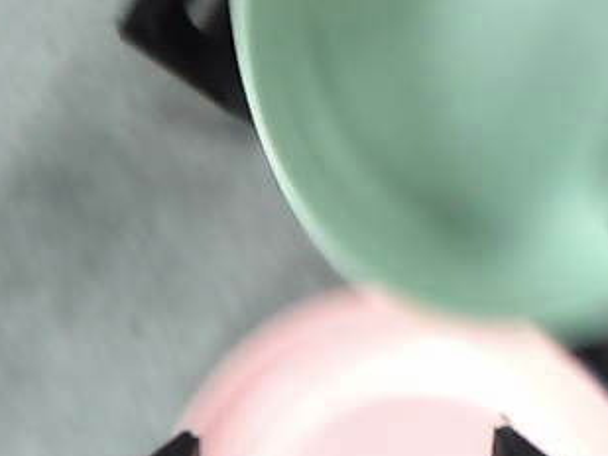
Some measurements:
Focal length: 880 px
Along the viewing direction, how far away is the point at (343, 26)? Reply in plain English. Seen from the camera, the point at (343, 26) lies at a depth of 26.7cm.
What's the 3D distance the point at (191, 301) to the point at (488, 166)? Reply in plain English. The actual distance between the point at (191, 301) and the point at (488, 166) is close to 17.8cm.
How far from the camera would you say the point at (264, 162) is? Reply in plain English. The camera sees the point at (264, 162) at a depth of 42.2cm.
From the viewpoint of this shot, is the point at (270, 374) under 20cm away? no
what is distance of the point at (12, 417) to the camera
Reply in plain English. The depth at the point at (12, 417) is 45.4cm.
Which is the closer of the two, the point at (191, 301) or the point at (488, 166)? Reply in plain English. Between the point at (191, 301) and the point at (488, 166), the one that comes first in depth is the point at (488, 166).
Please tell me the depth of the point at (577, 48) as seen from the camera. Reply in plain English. From the viewpoint of this photo, the point at (577, 48) is 29.9cm away.
